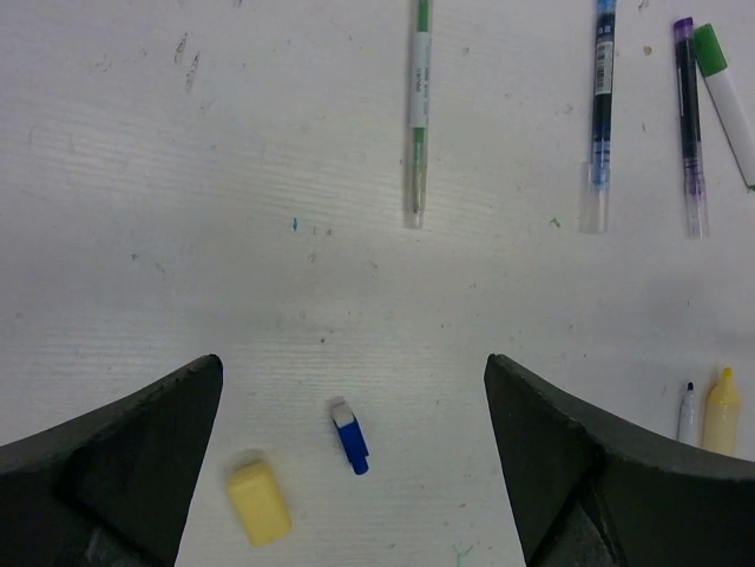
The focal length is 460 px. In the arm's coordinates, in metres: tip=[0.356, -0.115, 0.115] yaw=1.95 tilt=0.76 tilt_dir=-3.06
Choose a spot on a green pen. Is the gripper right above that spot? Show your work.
Green pen: at (420, 46)
Spot straight below the gripper: (313, 310)
Error right in the image ~ 0.056 m
Error up in the image ~ 0.139 m
Image right, in the arm's axes = (cos(yaw), sin(yaw)) = (cos(1.95), sin(1.95)) = (-0.370, 0.929)
Image up, in the arm's axes = (-sin(yaw), cos(yaw)) = (-0.929, -0.370)
Move = error right * image right + error up * image up = 0.056 * (-0.370, 0.929) + 0.139 * (-0.929, -0.370) = (-0.150, 0.001) m
Goal = tip + move = (0.356, -0.115) + (-0.150, 0.001) = (0.206, -0.114) m
Length of the move = sqrt((-0.150)**2 + 0.001**2) = 0.150 m
Lined up (within 0.02 m)? 0.150 >= 0.02, so no
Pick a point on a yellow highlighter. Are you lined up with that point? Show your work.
Yellow highlighter: at (253, 489)
Spot straight below the gripper: (313, 310)
Error right in the image ~ -0.034 m
Error up in the image ~ -0.089 m
Image right, in the arm's axes = (cos(yaw), sin(yaw)) = (cos(1.95), sin(1.95)) = (-0.370, 0.929)
Image up, in the arm's axes = (-sin(yaw), cos(yaw)) = (-0.929, -0.370)
Move = error right * image right + error up * image up = -0.034 * (-0.370, 0.929) + (-0.089) * (-0.929, -0.370) = (0.095, 0.001) m
Goal = tip + move = (0.356, -0.115) + (0.095, 0.001) = (0.451, -0.114) m
Length of the move = sqrt(0.095**2 + 0.001**2) = 0.095 m
Lined up (within 0.02 m)? 0.095 >= 0.02, so no
